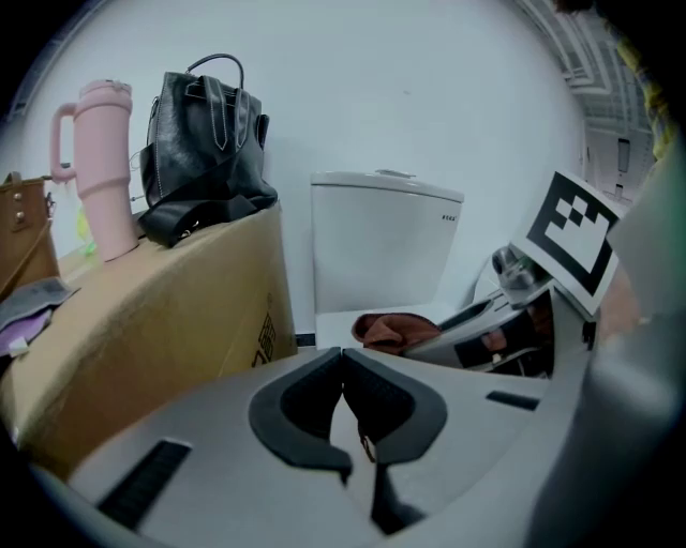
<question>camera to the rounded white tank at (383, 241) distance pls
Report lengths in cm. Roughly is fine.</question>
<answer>Roughly 33cm.</answer>
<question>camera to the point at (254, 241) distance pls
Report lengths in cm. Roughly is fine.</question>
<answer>Roughly 25cm.</answer>
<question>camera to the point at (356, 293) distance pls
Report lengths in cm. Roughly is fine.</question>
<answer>Roughly 38cm.</answer>
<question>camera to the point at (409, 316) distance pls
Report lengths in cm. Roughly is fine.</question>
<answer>Roughly 15cm.</answer>
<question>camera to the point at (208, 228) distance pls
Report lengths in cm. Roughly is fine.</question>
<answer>Roughly 15cm.</answer>
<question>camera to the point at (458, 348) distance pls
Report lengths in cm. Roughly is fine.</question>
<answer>Roughly 9cm.</answer>
